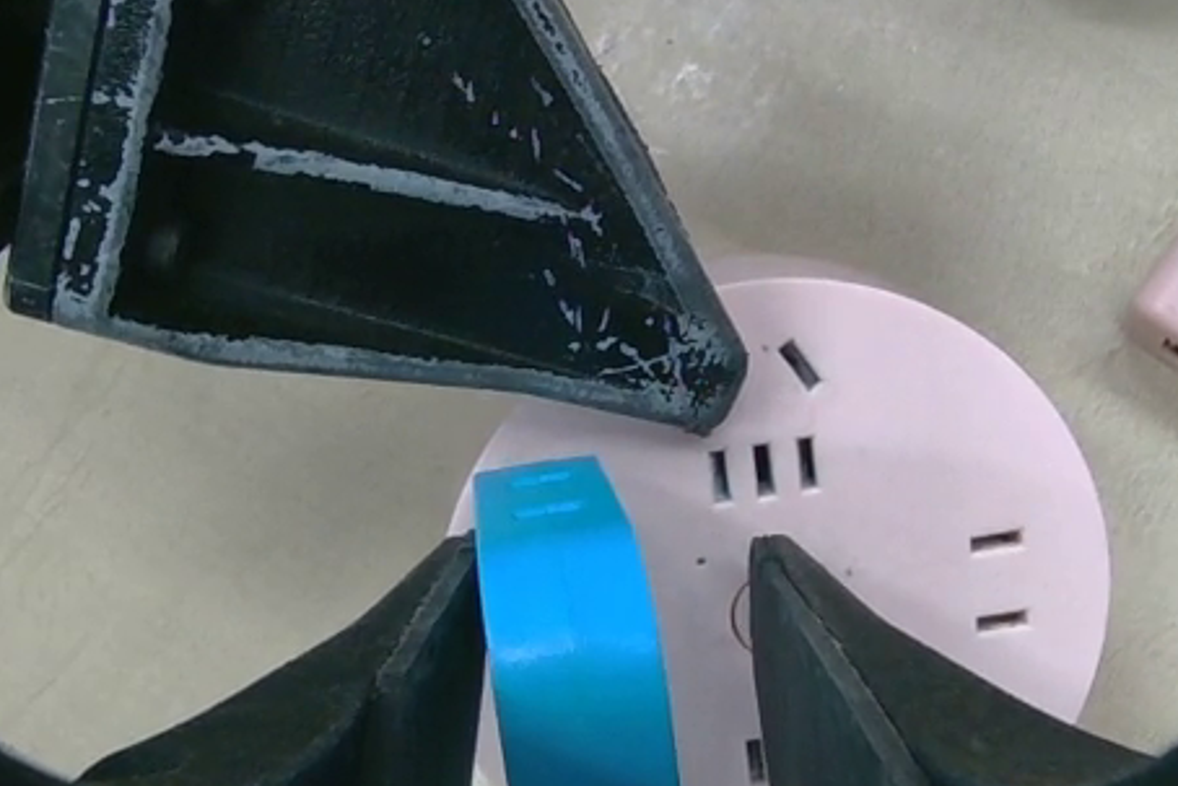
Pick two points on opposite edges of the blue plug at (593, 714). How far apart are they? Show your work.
Real span ≈ 1.6 cm
Edges: (499, 730), (668, 702)
Apparent span = √((668 − 499)² + (730 − 702)²) = 171 px
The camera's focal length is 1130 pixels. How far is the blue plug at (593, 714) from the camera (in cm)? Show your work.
Depth = focal length × real span / apparent span = 1130 × 1.6 / 171 = 10.6 cm
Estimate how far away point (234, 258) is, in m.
0.126
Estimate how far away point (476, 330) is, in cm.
13.7
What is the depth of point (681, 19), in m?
0.252
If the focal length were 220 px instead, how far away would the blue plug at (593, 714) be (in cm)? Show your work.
Depth = focal length × real span / apparent span = 220 × 1.6 / 171 = 2.1 cm
